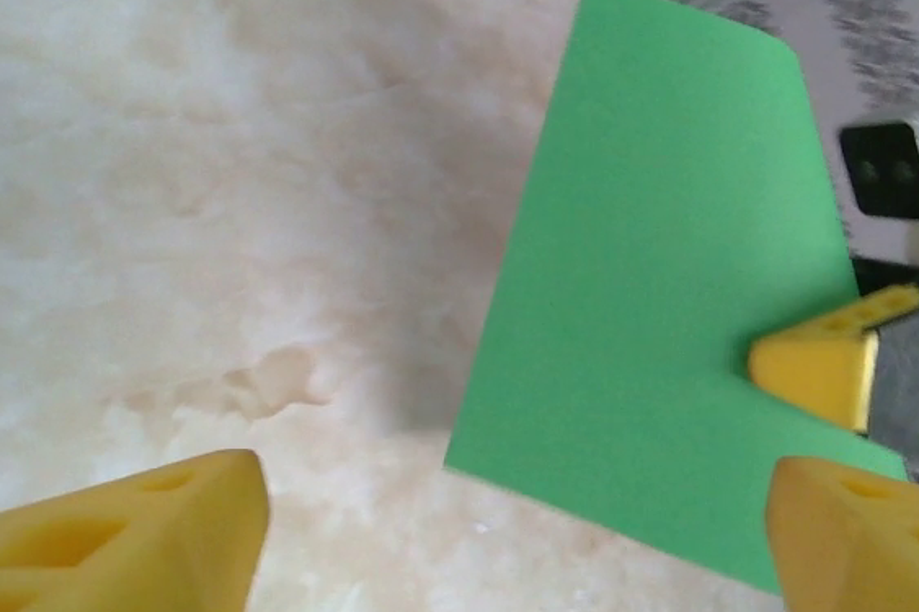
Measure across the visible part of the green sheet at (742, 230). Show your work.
Physical span ~ 17.3 cm
Edges: (650, 544), (794, 58)
Apparent span = sqrt((794 - 650)**2 + (544 - 58)**2) = 507 px
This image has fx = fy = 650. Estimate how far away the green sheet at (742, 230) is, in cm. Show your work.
Depth = focal length * physical span / apparent span = 650 * 17.3 / 507 = 22.2 cm
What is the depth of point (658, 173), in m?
0.225
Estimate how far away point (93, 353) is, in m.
0.214
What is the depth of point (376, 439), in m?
0.287
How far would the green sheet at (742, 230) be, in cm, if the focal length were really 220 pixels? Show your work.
Depth = focal length * physical span / apparent span = 220 * 17.3 / 507 = 7.5 cm
